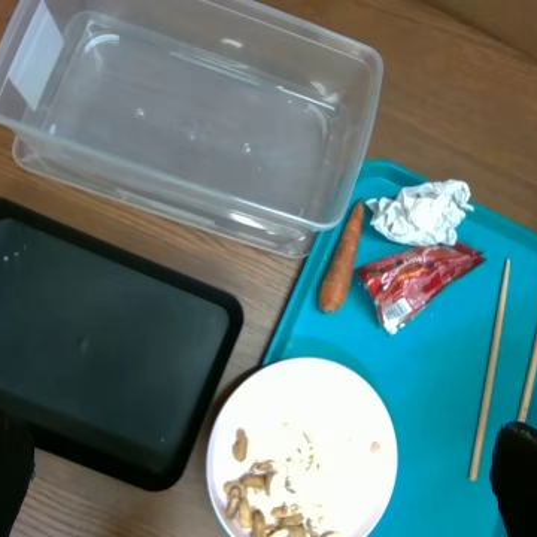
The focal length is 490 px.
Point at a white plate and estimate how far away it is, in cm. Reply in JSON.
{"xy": [303, 396], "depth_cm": 47.8}
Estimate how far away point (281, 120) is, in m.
0.53
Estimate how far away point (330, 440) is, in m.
0.47
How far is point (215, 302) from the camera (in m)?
0.49
